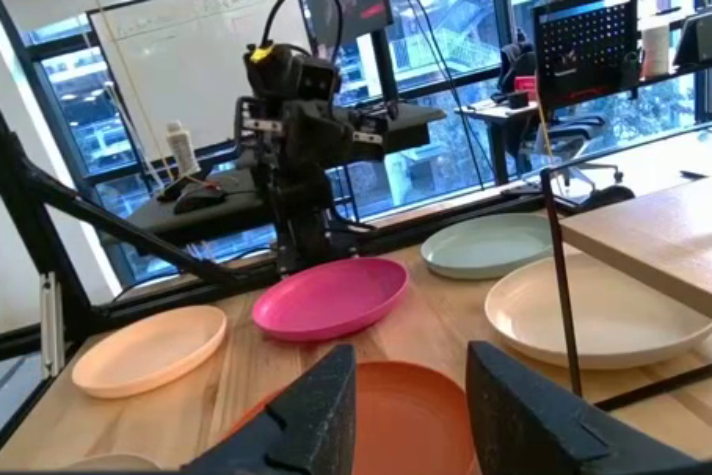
Check whether the orange-red plate located at (386, 441) sits less than 40cm away from the jaw tips. Return a boolean.
True
